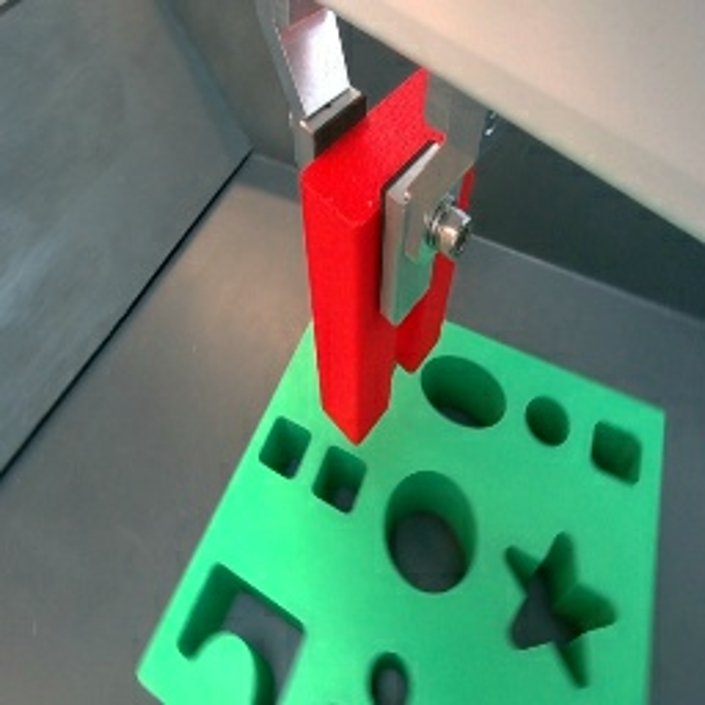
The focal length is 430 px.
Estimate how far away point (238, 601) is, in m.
0.278
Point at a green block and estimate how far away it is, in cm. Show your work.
Pixel: (541, 475)
Edges: (216, 514), (656, 514)
Span in the image = 656 − 216 = 440 px
True span ≈ 25.0 cm
Distance from the camera = focal length × true span / span in the image = 430 × 25.0 / 440 = 24.4 cm
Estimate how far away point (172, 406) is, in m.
0.351
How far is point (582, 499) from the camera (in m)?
0.241
